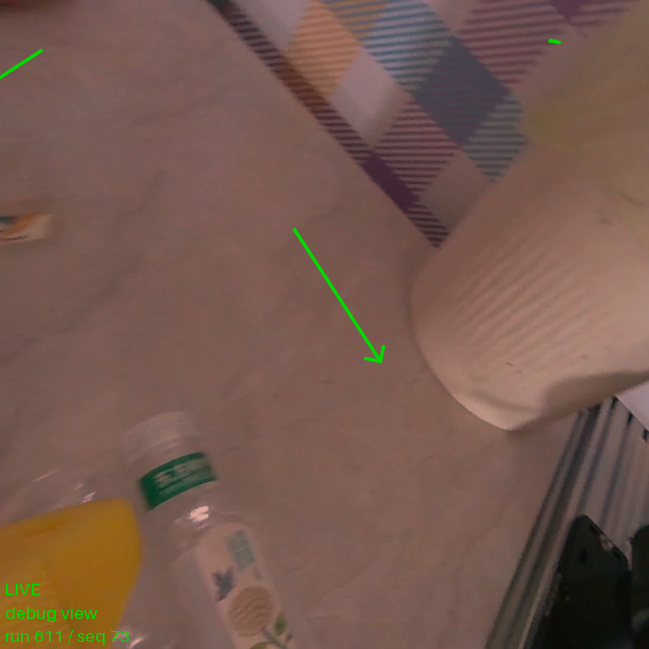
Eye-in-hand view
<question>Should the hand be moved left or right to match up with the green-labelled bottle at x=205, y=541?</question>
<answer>left</answer>
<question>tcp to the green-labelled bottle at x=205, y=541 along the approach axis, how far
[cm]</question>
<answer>about 12.6 centimeters</answer>
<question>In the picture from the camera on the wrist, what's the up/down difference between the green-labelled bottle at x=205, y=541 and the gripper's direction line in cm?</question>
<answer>down 14.4 centimeters</answer>
